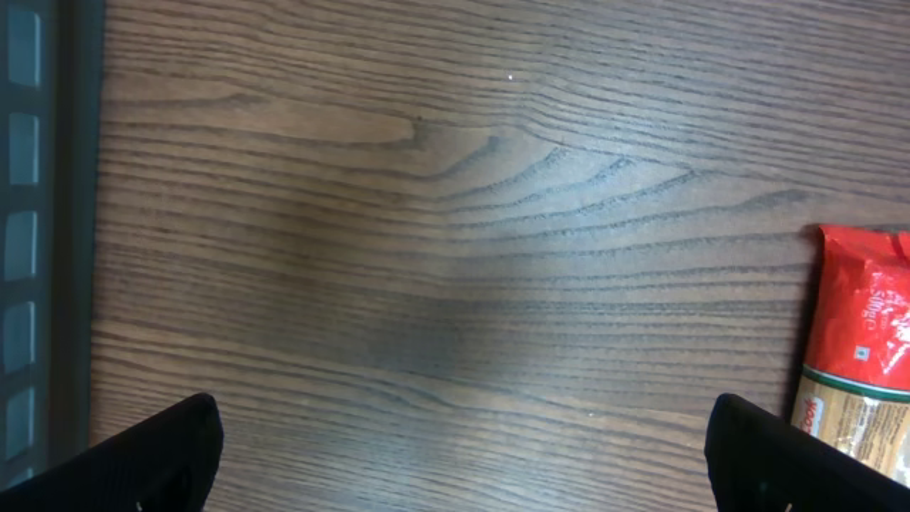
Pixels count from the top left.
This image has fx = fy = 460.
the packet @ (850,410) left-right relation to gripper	right
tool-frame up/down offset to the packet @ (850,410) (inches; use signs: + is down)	3
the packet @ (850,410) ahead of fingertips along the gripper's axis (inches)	3
